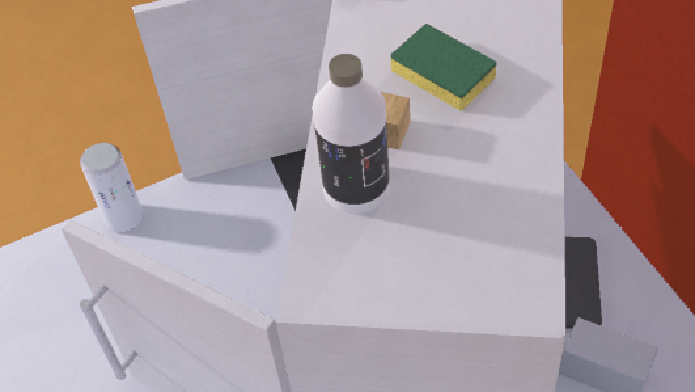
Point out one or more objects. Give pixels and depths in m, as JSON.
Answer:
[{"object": "bottle", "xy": [351, 138], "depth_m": 0.982}, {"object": "sponge", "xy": [443, 66], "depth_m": 1.156}, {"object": "can", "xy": [111, 186], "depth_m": 1.395}]

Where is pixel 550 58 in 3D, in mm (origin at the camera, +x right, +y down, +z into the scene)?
(231, -157, 1191)

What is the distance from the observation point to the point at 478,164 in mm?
1102

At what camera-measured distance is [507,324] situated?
98.1cm

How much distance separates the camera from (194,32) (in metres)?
1.322

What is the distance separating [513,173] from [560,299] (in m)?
0.160

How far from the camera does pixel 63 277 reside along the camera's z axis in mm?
1436

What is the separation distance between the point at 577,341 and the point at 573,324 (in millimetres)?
76

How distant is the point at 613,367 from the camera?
1.229 metres

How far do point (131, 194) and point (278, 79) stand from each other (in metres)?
0.249

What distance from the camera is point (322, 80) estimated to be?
1.191 m

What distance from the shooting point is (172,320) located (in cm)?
111.1

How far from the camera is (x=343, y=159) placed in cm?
100.7

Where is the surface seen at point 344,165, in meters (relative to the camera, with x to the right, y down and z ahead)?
(-0.002, -0.029, 1.014)
